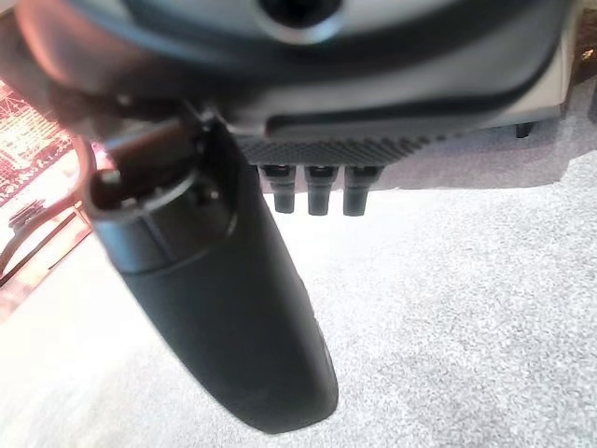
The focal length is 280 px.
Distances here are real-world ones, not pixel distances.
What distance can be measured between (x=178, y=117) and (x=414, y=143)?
0.050 metres

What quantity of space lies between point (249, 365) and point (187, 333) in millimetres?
20

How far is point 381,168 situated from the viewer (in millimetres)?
122

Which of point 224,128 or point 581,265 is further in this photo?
point 581,265

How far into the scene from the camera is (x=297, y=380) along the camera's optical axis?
0.085m

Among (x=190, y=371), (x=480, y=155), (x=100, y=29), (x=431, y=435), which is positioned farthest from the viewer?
(x=480, y=155)

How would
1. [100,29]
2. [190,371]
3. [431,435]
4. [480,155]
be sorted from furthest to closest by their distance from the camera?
[480,155] > [431,435] > [190,371] > [100,29]

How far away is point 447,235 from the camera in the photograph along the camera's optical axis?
1.766ft

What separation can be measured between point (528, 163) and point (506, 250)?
0.701ft

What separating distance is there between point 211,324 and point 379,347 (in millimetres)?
464

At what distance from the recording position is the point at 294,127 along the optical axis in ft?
0.178

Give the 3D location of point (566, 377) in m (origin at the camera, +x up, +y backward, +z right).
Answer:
(-0.164, -0.314, 0.303)

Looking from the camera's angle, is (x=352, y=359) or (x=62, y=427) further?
(x=62, y=427)

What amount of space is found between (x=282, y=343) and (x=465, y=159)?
714mm

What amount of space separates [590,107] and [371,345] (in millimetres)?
628

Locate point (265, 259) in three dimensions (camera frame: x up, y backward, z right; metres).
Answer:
(-0.007, -0.069, -0.008)

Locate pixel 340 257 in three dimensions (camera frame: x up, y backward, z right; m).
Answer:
(-0.058, -0.662, 0.098)

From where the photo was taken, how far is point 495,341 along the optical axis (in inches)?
14.93

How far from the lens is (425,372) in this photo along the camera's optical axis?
406 millimetres

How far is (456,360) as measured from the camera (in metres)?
0.393

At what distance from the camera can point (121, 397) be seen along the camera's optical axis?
0.764 metres

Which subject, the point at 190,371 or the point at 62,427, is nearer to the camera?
the point at 190,371

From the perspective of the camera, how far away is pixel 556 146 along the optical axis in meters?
0.535
